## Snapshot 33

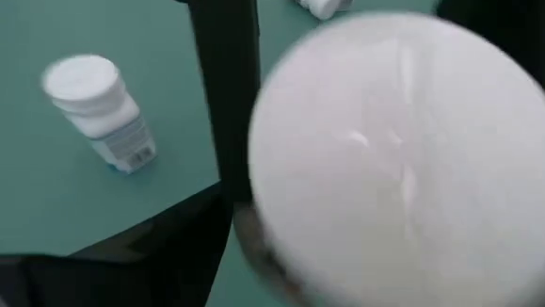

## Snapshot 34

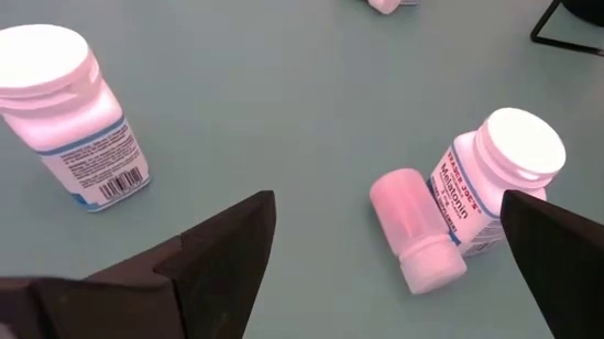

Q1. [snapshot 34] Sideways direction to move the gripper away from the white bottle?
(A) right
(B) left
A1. A

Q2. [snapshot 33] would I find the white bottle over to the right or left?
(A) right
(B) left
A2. B

